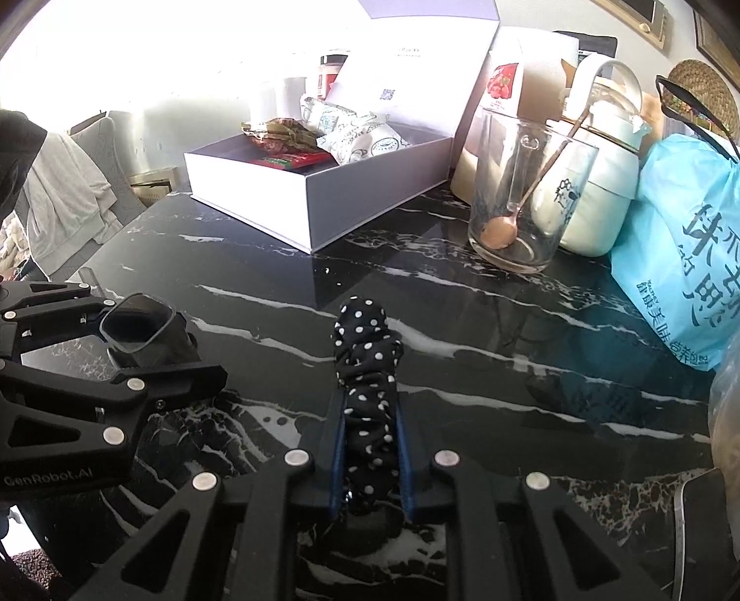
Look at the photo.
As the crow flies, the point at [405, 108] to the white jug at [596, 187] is 25.9cm.
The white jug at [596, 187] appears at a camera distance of 18.9cm.
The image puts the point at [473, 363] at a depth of 15.1cm.
